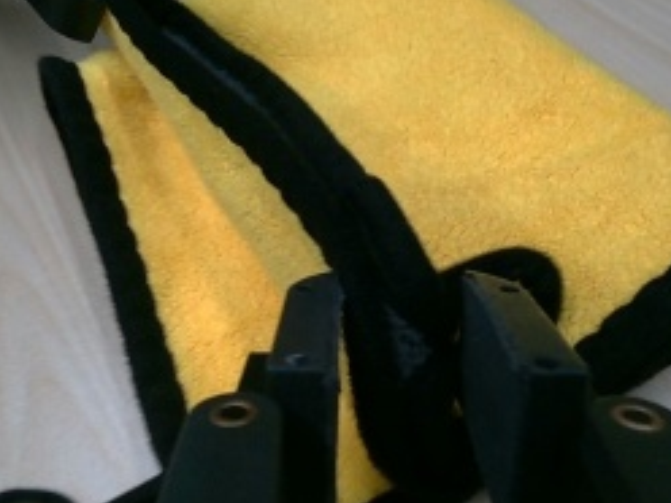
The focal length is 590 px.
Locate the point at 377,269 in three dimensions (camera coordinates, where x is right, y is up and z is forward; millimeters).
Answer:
(8, -3, 106)

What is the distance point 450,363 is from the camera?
9.6 centimetres

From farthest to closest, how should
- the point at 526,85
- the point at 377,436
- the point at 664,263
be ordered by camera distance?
the point at 526,85 > the point at 664,263 > the point at 377,436

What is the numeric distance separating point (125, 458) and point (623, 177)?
136 millimetres

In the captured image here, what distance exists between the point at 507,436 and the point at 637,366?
0.045 meters

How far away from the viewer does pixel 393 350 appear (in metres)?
0.095

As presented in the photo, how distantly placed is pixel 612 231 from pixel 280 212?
0.250 feet

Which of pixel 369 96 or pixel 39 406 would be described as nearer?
pixel 39 406

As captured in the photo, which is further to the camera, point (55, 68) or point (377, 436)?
point (55, 68)

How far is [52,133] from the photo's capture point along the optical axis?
0.213 meters

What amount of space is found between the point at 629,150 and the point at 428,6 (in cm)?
8.0

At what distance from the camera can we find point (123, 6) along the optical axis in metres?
0.185

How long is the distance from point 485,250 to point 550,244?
0.047 ft

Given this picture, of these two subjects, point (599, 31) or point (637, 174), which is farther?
point (599, 31)

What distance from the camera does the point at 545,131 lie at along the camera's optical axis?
0.534 feet

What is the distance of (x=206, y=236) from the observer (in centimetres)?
15.9

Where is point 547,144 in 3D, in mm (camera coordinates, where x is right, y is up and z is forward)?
(57, 29, 159)

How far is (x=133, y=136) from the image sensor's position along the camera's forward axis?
7.20 inches

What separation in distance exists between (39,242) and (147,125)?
0.049 metres

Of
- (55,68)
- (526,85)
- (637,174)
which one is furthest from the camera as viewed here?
(55,68)

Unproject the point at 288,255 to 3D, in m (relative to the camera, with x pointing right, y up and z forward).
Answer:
(-0.011, -0.001, 0.134)

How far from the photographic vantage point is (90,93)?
0.189 metres

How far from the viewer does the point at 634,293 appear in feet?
0.379
